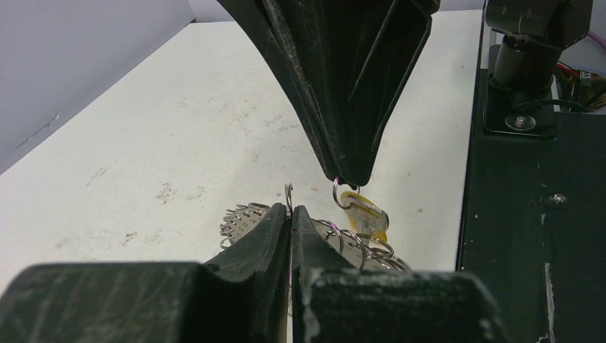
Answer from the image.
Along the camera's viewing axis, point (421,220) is 12 in out.
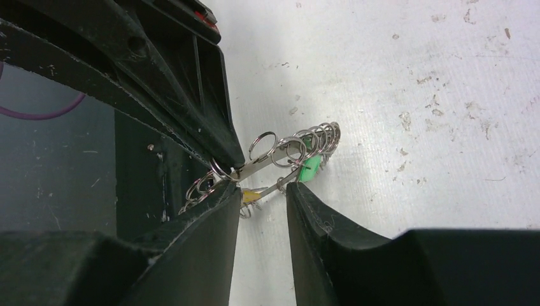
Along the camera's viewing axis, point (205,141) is 6 in out.
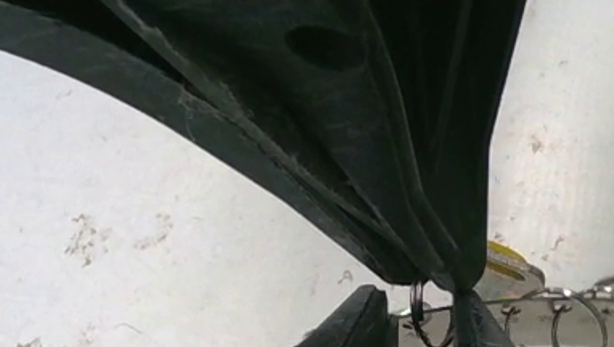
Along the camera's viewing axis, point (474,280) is 5 in out.
